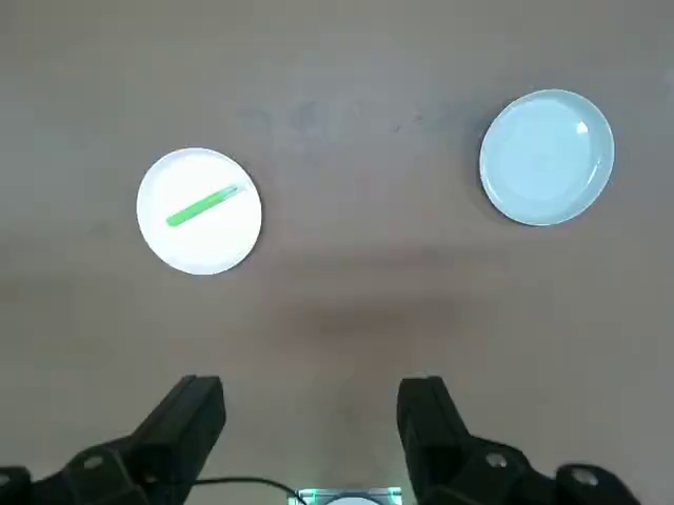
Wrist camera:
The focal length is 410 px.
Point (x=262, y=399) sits 659 mm from the camera.
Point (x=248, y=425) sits 668 mm from the camera.
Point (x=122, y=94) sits 580 mm from the camera.
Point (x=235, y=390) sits 657 mm from the camera.
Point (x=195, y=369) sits 652 mm from the camera.
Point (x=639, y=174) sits 580 mm from the camera.
